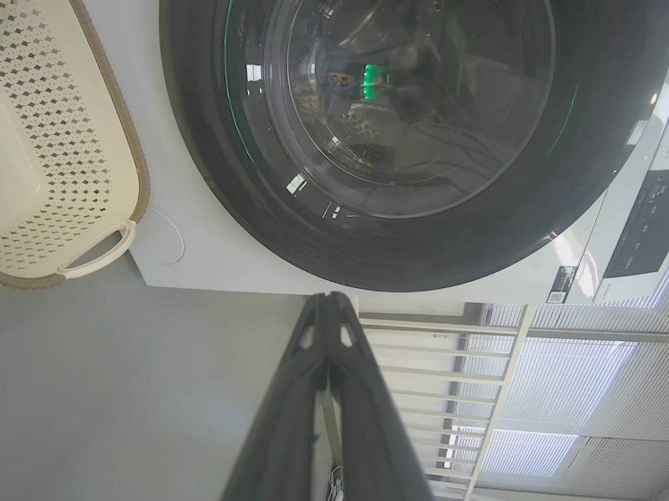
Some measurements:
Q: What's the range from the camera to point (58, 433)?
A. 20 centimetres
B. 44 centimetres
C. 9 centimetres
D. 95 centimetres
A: B.
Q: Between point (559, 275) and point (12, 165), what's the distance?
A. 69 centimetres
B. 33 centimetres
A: A.
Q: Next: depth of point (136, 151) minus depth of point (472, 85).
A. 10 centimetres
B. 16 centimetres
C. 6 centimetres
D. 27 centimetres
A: C.
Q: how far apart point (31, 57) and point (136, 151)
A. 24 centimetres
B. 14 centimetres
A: B.
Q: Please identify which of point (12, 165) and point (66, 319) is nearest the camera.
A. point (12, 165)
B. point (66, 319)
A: A.
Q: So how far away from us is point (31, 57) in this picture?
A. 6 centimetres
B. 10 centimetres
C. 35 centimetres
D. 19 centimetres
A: C.
